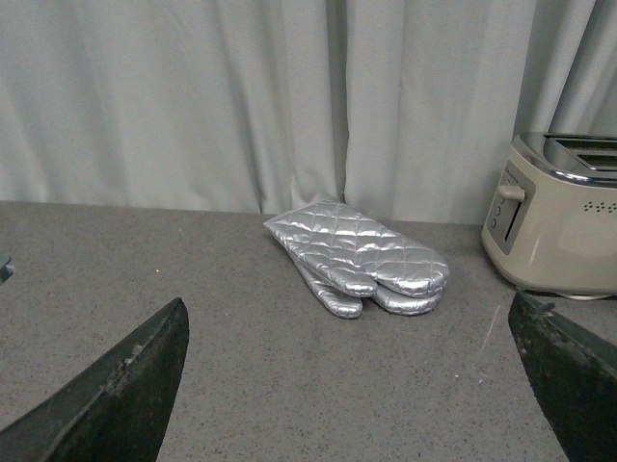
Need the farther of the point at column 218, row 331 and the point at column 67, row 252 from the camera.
The point at column 67, row 252, I'd say.
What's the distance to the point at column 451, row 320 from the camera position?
Roughly 0.490 metres.
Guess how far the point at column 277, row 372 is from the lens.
The depth is 0.416 metres.
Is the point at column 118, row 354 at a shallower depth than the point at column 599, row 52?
yes
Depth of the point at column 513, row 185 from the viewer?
The point at column 513, row 185 sits about 0.516 metres away.
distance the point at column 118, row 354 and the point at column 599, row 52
Around 0.692 metres, point to point.
